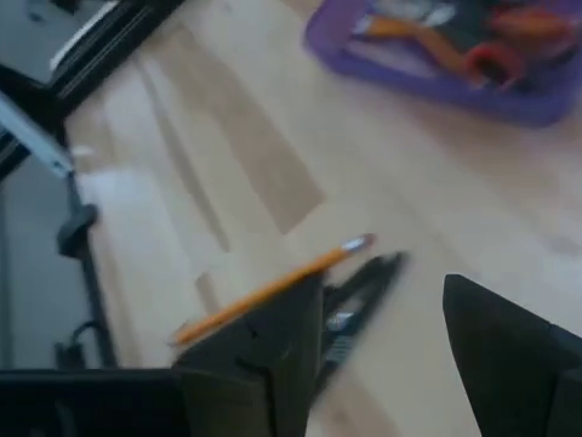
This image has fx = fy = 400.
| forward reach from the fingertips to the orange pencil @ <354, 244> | 6.3 in |
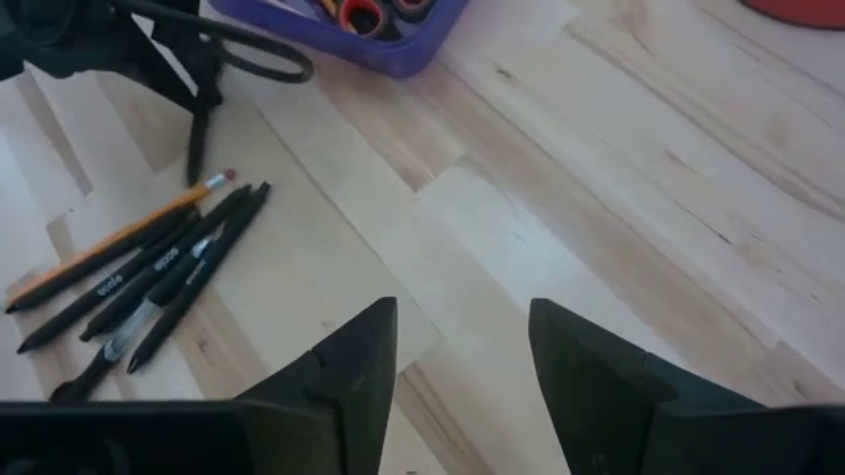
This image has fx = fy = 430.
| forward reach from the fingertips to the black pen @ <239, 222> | 6.9 in |
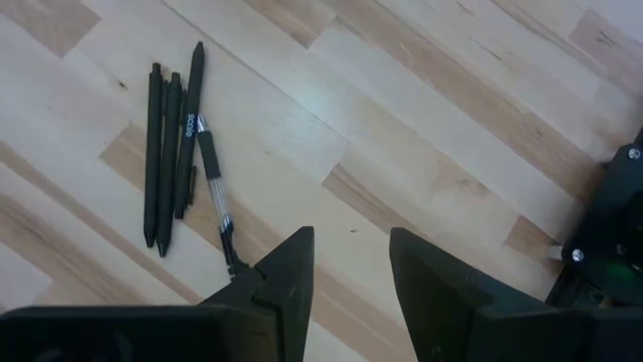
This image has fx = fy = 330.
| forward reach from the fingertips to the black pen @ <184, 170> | 5.7 in |
